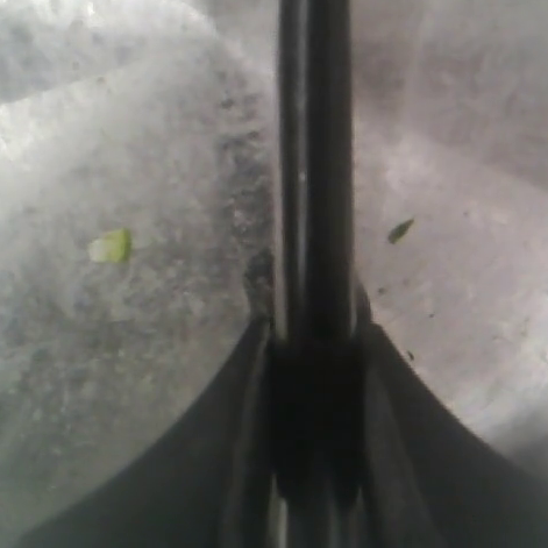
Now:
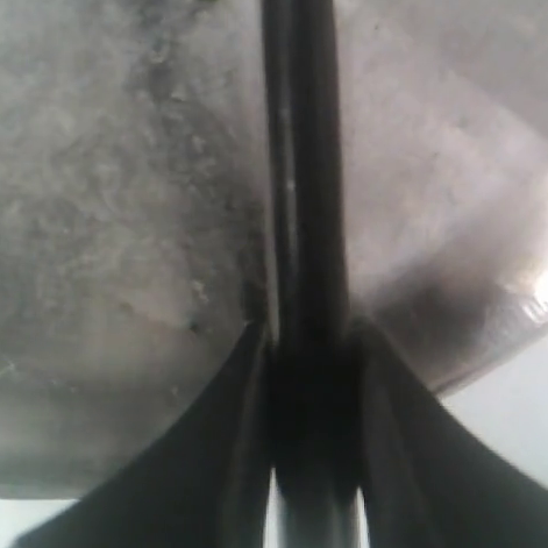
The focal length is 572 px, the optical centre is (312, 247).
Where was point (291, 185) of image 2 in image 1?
moved
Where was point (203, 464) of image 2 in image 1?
on the gripper
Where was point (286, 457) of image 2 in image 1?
moved
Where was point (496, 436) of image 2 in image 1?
out of view
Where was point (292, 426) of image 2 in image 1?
moved
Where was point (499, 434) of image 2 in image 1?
out of view
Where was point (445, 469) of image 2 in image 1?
on the gripper
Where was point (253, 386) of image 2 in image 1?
on the gripper
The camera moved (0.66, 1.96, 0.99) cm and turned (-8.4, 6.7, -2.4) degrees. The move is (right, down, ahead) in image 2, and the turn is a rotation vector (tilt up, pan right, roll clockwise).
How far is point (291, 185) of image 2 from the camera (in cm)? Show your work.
In image 1: it moved, so can't triangulate
Estimated depth ≈ 11.3 cm
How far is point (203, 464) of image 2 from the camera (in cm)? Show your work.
In image 1: it moves with the camera, so can't triangulate
Estimated depth ≈ 7.3 cm
